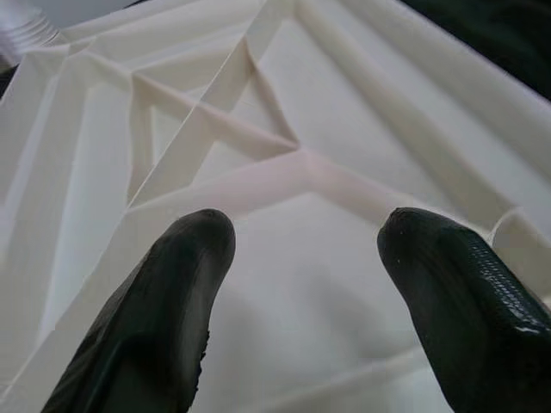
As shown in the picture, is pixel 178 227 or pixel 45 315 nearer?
pixel 178 227

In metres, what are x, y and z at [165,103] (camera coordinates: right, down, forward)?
(-0.071, -0.064, 0.221)

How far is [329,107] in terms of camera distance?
0.194m

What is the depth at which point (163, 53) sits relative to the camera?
264 mm

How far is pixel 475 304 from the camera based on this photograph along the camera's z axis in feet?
0.196

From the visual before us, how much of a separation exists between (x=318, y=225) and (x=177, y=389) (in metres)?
0.096

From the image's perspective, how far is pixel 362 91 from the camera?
0.197 metres

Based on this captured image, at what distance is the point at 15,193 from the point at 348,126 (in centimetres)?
17.6

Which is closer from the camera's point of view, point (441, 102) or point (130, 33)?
point (441, 102)

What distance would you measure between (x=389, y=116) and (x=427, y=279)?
0.415 ft

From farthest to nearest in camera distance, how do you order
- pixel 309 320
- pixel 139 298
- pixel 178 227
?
pixel 309 320
pixel 178 227
pixel 139 298

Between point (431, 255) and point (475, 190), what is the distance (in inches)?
3.43

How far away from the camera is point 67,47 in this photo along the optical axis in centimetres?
30.7

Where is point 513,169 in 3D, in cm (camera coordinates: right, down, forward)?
(9.7, -1.5, 14.3)

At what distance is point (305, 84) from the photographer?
0.694 feet

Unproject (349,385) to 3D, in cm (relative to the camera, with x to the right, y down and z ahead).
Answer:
(2.1, 5.3, 10.2)

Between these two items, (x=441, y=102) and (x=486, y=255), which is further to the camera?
(x=441, y=102)

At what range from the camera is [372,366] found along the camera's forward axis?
10.3cm

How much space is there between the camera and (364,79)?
0.655 feet

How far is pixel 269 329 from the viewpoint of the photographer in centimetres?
12.0

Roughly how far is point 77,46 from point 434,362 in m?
0.355

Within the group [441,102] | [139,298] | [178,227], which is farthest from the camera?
[441,102]
